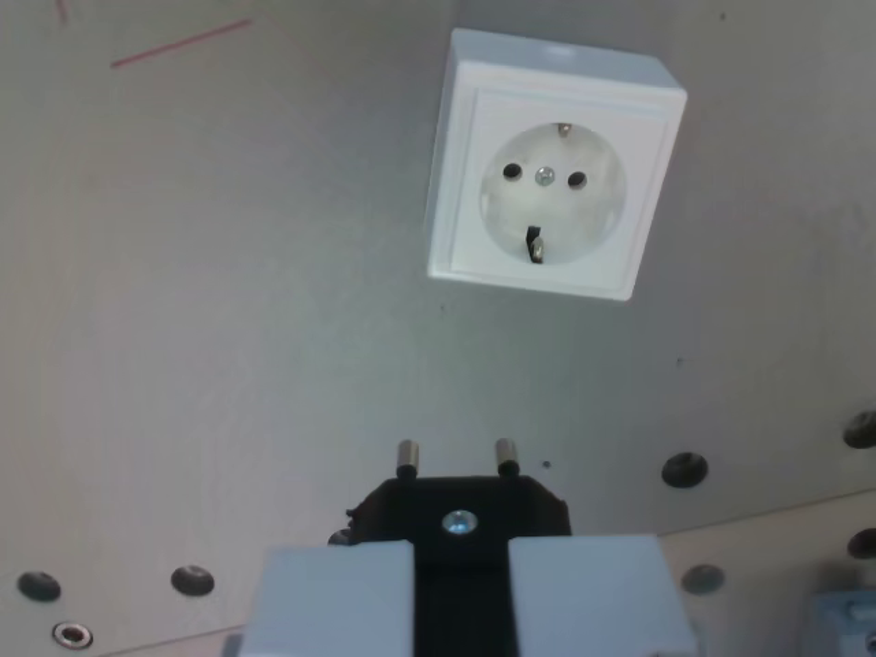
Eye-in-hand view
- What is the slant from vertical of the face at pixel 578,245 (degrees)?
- 22°.
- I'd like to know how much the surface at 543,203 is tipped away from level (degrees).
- 8°.
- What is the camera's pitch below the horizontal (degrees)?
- 63°.
